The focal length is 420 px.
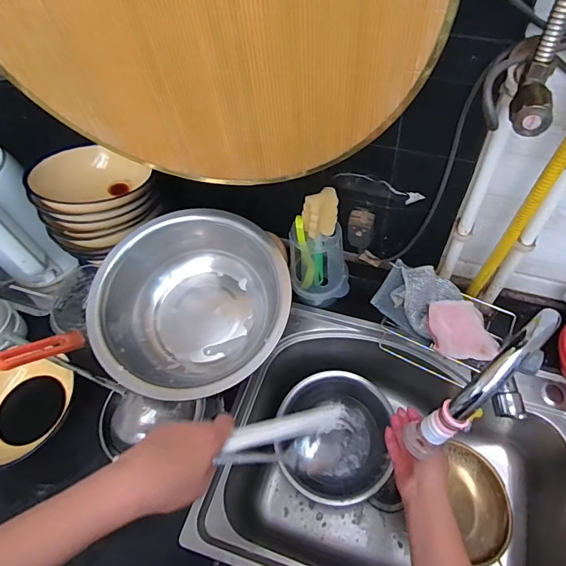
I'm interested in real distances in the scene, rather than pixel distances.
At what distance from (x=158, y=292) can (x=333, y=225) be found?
31.1 centimetres

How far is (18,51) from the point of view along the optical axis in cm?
42.1

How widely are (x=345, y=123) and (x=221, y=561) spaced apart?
61.2 cm

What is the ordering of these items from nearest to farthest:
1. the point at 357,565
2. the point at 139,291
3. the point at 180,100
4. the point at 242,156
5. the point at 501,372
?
the point at 501,372 → the point at 180,100 → the point at 242,156 → the point at 139,291 → the point at 357,565

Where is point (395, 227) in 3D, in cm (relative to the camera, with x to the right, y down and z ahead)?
(19.9, -9.9, 71.1)

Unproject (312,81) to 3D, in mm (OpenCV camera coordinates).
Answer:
(30, -204, 406)

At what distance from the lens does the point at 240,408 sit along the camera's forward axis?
73.6cm

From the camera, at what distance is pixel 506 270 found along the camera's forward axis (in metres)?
0.662

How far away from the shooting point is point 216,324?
0.704 meters

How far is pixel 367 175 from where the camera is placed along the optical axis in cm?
62.8

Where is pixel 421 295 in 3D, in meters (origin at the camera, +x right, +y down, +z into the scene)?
(0.205, 0.017, 0.603)

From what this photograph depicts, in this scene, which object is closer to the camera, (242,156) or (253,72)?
(253,72)

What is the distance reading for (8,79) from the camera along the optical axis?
0.461m

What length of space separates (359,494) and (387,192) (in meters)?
0.536

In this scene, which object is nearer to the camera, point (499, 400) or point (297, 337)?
point (499, 400)

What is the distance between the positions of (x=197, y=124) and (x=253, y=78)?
95 mm

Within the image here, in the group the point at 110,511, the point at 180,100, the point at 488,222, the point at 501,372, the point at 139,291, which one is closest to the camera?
the point at 110,511

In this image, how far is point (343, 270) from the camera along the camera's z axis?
78.5cm

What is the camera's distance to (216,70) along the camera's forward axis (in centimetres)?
40.7

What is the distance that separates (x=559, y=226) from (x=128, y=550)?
773 millimetres

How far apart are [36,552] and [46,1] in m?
0.452

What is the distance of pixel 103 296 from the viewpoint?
634mm

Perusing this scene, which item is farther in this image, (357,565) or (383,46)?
(357,565)
